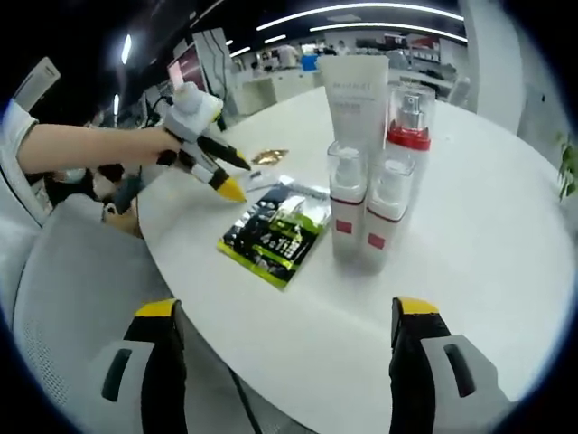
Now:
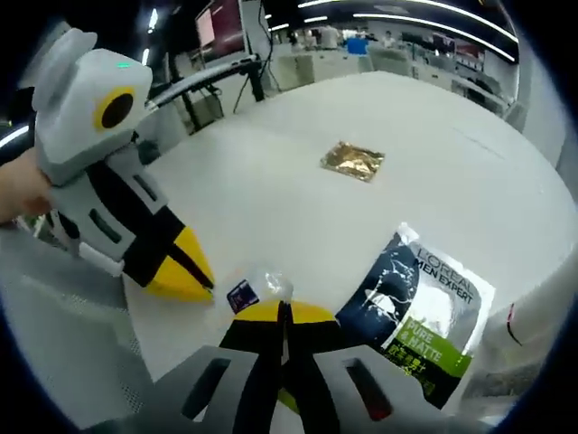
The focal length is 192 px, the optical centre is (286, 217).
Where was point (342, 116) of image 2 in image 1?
[271, 133]
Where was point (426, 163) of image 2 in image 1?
[315, 147]
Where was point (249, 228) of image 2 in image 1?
[214, 195]
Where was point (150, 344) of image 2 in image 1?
[163, 257]
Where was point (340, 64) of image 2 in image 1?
[296, 83]
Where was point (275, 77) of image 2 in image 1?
[239, 104]
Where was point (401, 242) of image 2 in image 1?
[280, 183]
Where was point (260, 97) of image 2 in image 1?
[223, 127]
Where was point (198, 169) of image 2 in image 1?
[186, 178]
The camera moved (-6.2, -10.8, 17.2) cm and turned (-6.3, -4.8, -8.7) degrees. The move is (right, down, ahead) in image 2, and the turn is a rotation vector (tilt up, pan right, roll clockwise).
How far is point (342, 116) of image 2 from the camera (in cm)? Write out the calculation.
In image 1: (271, 133)
Lens distortion: too large to triangulate
Depth ≈ 30.2 cm
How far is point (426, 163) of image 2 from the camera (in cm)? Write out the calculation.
In image 1: (315, 147)
Lens distortion: too large to triangulate
Depth ≈ 19.1 cm
